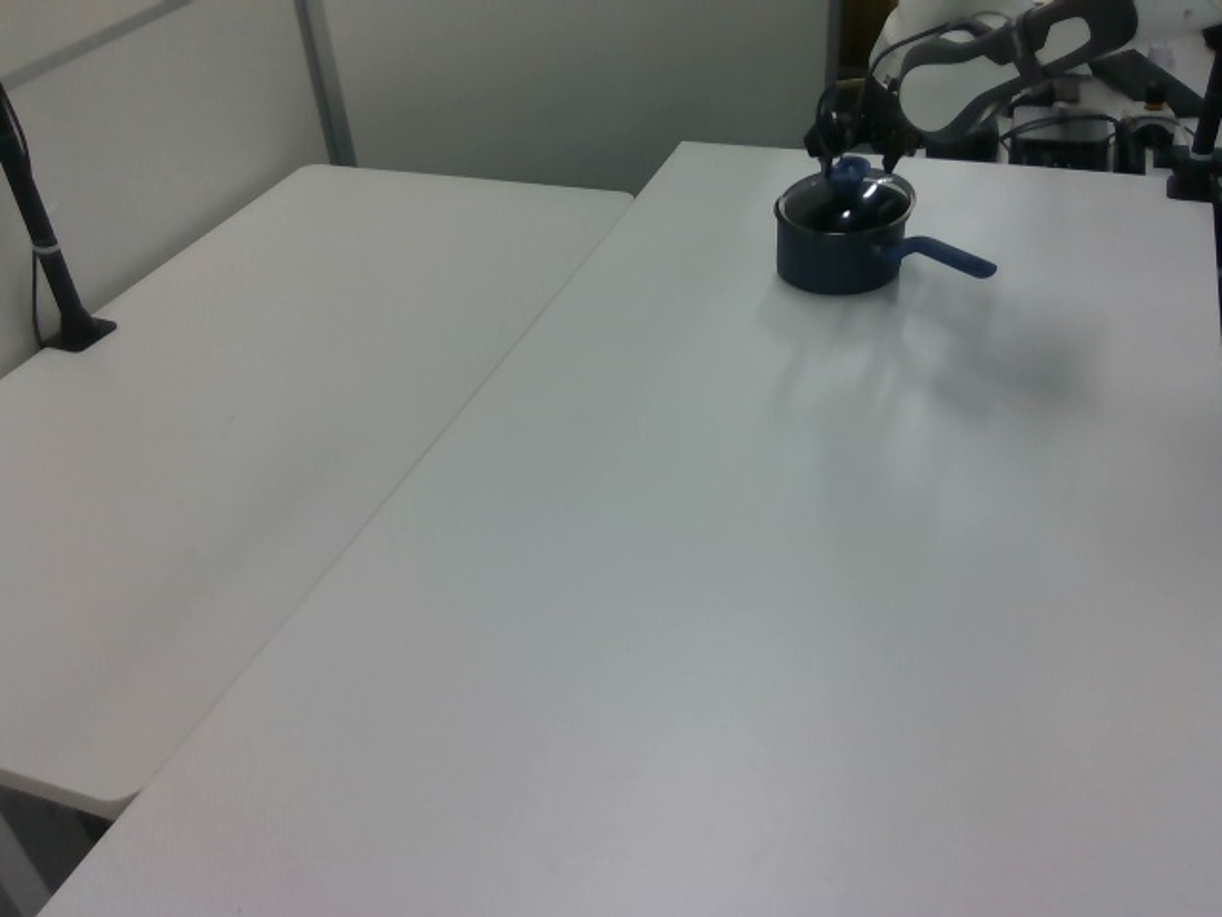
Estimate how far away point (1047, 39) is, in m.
1.04
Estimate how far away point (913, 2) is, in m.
1.20
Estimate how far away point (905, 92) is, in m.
1.16
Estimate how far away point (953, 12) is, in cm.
118.7
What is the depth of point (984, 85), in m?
1.10
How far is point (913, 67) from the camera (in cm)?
115.1
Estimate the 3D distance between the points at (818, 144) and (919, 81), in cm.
25.3
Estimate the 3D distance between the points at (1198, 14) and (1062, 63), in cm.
11.2
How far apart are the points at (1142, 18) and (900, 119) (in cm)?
36.3
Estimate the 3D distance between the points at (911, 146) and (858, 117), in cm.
11.2
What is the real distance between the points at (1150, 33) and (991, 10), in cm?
20.3
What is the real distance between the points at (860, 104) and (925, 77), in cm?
21.6
